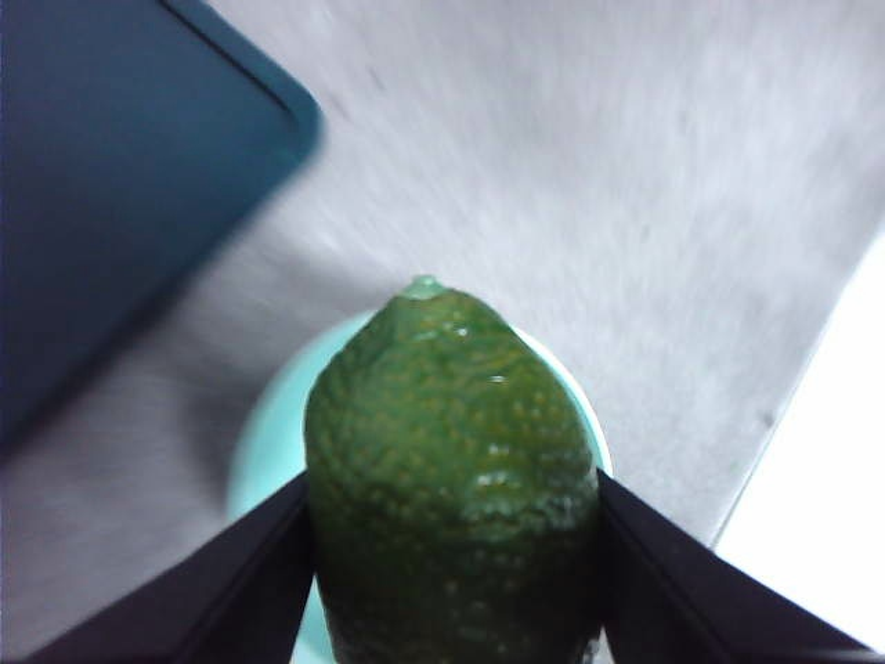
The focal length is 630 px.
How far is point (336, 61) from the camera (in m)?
0.29
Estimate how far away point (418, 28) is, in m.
0.31
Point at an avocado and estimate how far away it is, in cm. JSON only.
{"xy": [450, 484], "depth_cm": 9.4}
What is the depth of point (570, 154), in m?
0.31
